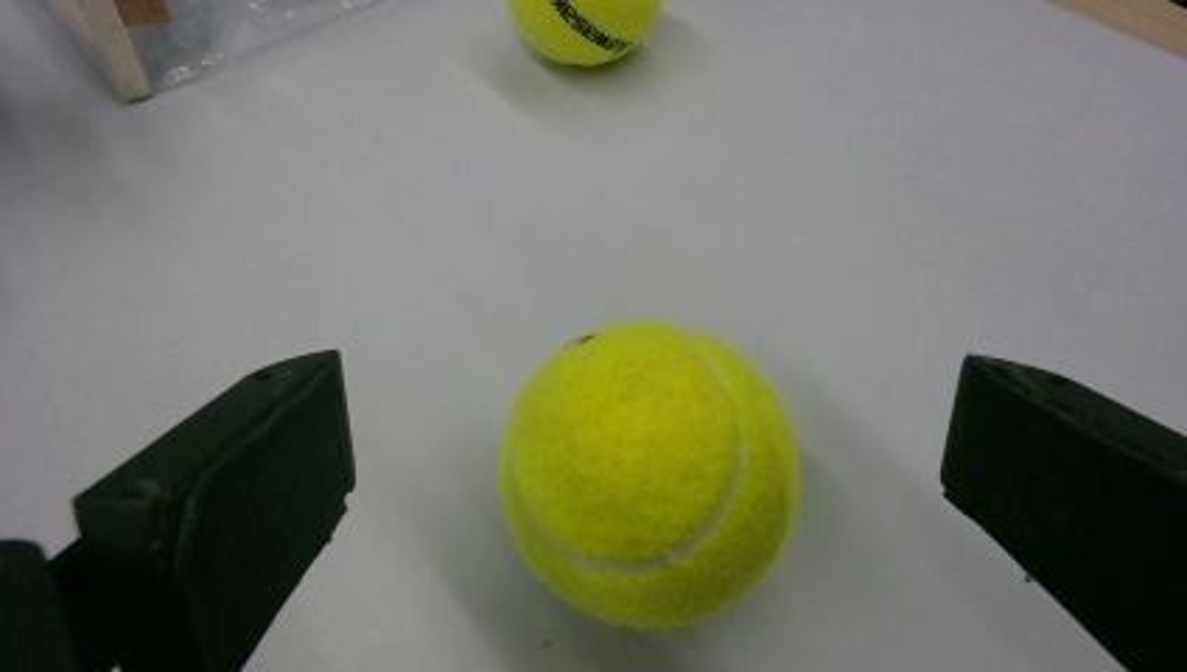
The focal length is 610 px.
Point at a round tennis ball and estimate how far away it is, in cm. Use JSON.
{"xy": [648, 460], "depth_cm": 10.6}
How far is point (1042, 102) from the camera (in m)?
0.258
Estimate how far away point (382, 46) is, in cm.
28.0
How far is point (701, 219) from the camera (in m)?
0.224
